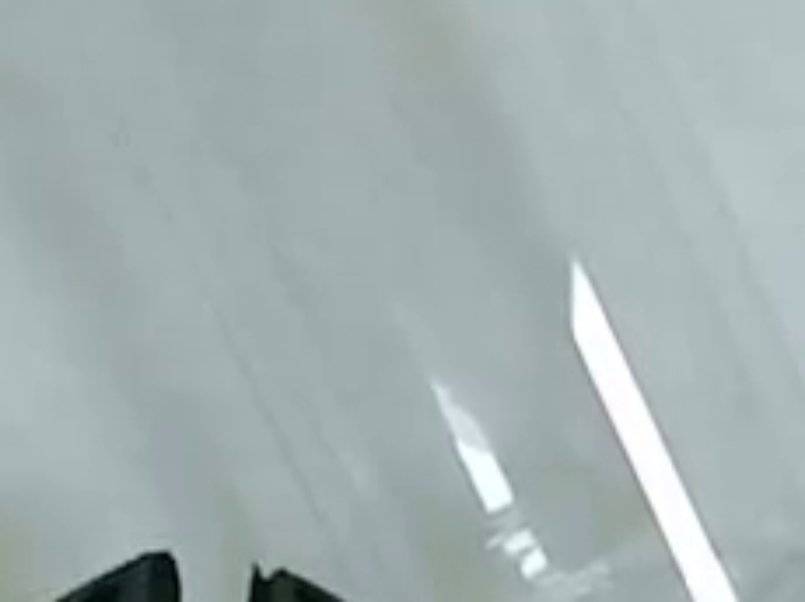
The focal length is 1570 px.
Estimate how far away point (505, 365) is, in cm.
15.6
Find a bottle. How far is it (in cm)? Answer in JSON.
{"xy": [526, 397], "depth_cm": 15.7}
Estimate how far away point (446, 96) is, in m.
0.154
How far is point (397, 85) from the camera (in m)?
0.154
